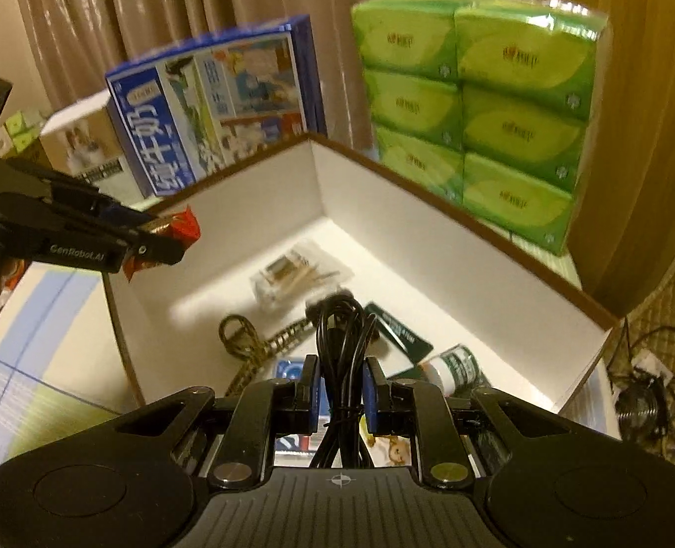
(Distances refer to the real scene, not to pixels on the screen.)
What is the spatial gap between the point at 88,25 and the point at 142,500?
1.820 meters

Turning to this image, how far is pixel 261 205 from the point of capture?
39.4 centimetres

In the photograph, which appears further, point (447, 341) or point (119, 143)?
point (119, 143)

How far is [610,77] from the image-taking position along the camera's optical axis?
0.386 m

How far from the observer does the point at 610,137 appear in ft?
1.517

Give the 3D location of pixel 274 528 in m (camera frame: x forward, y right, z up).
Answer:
(0.043, -0.009, -0.037)

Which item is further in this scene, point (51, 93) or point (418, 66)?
point (51, 93)

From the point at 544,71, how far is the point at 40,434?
2.006ft

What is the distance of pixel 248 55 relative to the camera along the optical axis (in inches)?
14.39

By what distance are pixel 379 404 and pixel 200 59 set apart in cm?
44.2

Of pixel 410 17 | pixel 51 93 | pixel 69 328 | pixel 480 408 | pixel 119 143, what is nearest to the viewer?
pixel 480 408

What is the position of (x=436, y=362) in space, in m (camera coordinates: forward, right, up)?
(0.273, 0.076, -0.068)

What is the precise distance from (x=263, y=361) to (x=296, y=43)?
337 millimetres

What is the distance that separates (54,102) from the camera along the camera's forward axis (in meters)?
1.346

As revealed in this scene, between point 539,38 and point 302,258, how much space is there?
30.3cm

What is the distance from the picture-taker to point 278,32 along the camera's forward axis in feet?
1.123

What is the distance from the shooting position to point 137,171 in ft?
1.673

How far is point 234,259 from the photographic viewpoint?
16.24 inches

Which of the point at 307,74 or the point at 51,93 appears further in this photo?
the point at 51,93

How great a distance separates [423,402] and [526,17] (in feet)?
1.014

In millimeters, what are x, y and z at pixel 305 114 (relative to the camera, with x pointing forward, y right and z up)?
(420, -40, 194)

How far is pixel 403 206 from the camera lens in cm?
30.8

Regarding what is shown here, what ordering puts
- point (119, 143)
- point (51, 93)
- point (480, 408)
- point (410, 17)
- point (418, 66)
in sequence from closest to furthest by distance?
point (480, 408) < point (410, 17) < point (418, 66) < point (119, 143) < point (51, 93)
